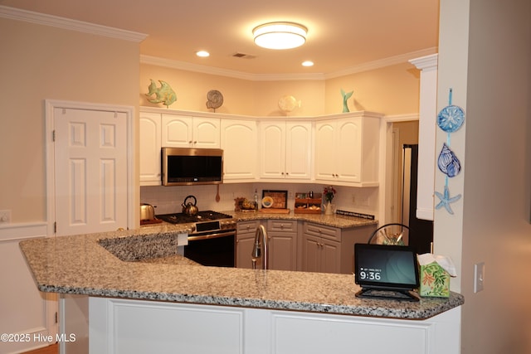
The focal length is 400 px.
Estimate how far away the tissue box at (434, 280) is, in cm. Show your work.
Edge pixels: (434, 261), (434, 297)
Actual size ~ 13.7 cm
Size in pixels = 297 - 261 = 36 px
Distance from the camera = focal length * actual size / size in pixels = 400 * 13.7 / 36 = 152.2 cm
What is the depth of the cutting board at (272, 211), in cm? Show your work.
Edge pixels: (259, 210), (289, 211)
Actual size ~ 40.6 cm
Size in pixels = sqrt((289 - 259)**2 + (211 - 210)**2) = 30 px
Distance from the camera = focal length * actual size / size in pixels = 400 * 40.6 / 30 = 541.3 cm
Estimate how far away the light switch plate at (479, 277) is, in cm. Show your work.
Edge pixels: (478, 262), (478, 292)
Actual size ~ 12.9 cm
Size in pixels = 292 - 262 = 30 px
Distance from the camera = focal length * actual size / size in pixels = 400 * 12.9 / 30 = 172.0 cm
